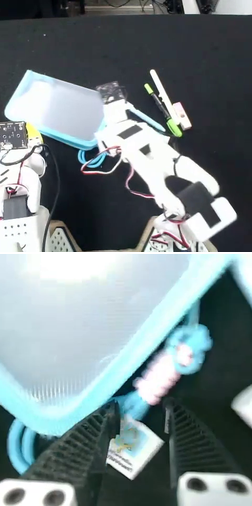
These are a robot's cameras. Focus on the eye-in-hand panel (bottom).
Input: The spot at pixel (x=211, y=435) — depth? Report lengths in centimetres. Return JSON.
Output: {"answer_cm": 10.0}
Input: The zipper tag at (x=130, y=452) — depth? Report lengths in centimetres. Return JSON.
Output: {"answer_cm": 13.6}
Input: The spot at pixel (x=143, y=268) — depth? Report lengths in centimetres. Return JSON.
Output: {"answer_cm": 12.6}
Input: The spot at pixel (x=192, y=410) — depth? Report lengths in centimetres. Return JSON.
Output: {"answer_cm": 12.9}
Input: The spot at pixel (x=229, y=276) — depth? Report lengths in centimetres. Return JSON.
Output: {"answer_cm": 12.0}
